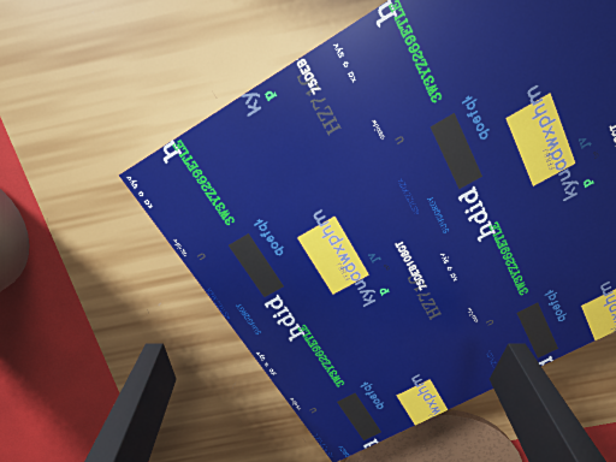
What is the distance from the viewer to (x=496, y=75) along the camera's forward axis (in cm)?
10.8

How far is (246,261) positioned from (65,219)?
0.279ft

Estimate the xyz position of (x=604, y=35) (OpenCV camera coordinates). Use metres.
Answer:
(0.091, -0.060, 0.105)

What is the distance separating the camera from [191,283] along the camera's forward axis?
15.4 centimetres

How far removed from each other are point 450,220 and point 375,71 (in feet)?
0.18

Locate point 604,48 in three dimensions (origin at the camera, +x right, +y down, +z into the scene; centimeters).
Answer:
(9.2, -5.7, 10.6)

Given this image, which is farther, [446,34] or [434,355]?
[434,355]

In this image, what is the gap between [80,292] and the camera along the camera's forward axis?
0.506 feet

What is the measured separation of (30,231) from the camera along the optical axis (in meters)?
0.15

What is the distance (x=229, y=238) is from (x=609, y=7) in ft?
0.46

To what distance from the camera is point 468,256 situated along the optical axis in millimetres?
124

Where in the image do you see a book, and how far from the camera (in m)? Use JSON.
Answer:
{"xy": [407, 207], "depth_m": 0.119}

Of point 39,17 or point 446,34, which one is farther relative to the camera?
point 39,17

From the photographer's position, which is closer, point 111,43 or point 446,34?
point 446,34

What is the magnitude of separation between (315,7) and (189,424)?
0.20m

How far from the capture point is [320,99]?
10.8 centimetres

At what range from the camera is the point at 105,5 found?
123mm

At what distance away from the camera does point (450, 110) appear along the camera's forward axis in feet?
0.36
